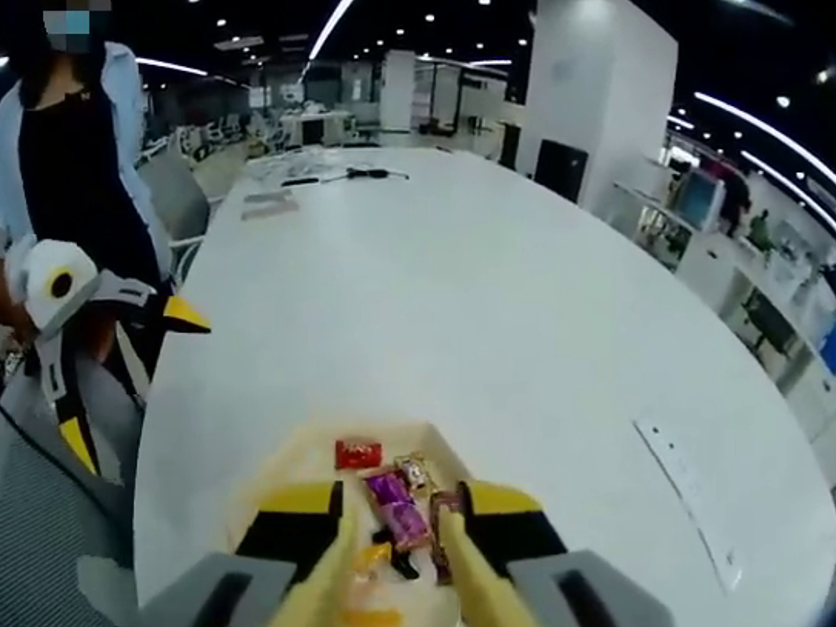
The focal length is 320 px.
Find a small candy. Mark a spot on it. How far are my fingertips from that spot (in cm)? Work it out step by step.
Where the fingertips would meet: pixel (430, 472), depth ≈ 12.8 cm
Small candy: pixel (353, 452), depth ≈ 27.0 cm
Ahead = object depth − fingertip depth = 27.0 − 12.8 = 14.2 cm
Right of the fingertips ≈ -5.6 cm
Down from the fingertips ≈ 4.3 cm
Straight-line distance = √(ahead² + right² + down²) = √(14.2² + (-5.6)² + 4.3²) = 15.9 cm
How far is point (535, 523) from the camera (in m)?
0.075
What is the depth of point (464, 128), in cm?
499.6
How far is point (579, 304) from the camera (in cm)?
50.7
